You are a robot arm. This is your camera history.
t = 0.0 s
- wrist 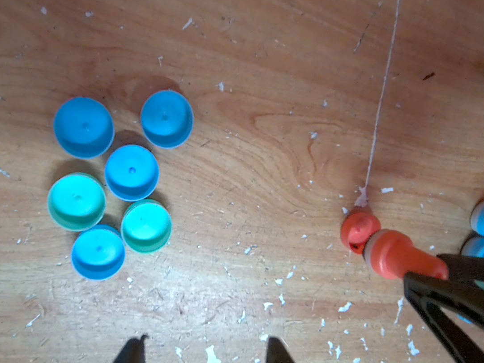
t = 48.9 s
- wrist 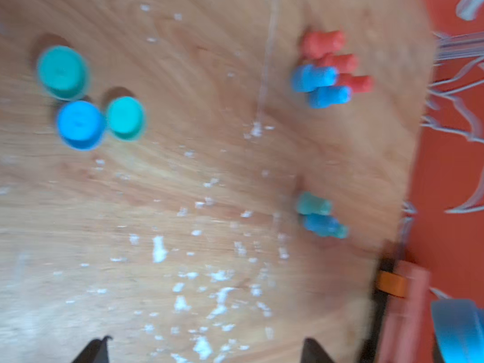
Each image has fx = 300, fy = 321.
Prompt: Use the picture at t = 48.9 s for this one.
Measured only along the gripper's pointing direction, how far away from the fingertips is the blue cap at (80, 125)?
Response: 11.0 centimetres.

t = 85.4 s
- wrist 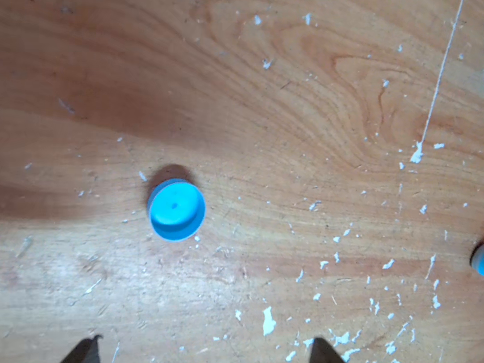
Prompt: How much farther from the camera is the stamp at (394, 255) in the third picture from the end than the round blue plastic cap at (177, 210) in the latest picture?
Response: 3.7 centimetres.

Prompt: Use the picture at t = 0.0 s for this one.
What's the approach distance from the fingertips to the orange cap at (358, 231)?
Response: 9.9 centimetres.

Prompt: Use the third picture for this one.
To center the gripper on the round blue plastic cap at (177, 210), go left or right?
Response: Left.

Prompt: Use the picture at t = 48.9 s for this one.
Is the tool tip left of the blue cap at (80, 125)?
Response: No.

